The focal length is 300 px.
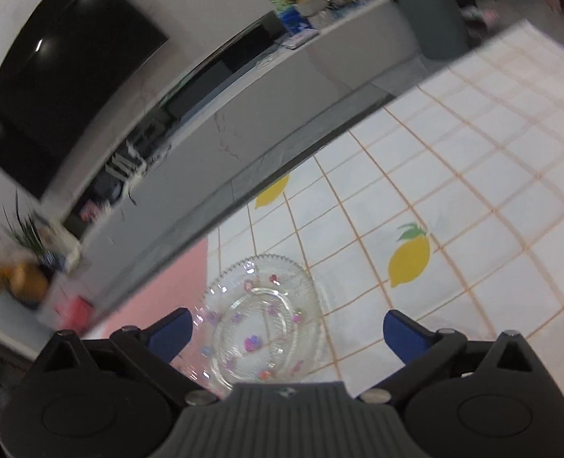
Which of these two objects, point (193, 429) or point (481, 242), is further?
point (481, 242)

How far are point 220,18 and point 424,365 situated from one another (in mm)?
1461

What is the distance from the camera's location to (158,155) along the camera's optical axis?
50.85 inches

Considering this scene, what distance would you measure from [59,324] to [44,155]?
1.157 m

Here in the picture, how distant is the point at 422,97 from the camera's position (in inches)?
10.74

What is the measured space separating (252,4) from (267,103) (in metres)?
0.515

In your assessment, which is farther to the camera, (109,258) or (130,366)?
(109,258)

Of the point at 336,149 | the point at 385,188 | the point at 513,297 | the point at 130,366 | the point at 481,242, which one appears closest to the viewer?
the point at 130,366

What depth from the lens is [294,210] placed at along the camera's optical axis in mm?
297

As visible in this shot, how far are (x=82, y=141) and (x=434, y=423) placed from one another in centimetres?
174.1

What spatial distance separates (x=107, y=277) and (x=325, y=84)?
5.222 feet

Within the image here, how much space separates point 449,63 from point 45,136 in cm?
189.5

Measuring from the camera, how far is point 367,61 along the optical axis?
1098mm

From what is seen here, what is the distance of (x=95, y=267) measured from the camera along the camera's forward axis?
1514mm

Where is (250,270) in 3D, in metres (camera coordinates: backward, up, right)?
(-0.283, -0.039, -0.030)

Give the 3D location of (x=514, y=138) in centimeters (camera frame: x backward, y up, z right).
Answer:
(-18.2, 7.8, 19.0)

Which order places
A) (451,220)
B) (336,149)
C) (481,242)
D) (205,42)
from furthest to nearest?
(205,42) > (336,149) > (451,220) > (481,242)

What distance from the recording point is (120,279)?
1593 millimetres

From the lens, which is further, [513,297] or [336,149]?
[336,149]

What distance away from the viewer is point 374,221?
0.229 meters

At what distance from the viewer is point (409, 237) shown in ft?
0.661

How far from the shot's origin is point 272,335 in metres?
0.224

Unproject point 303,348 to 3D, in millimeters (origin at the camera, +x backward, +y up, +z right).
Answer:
(-201, -85, 15)
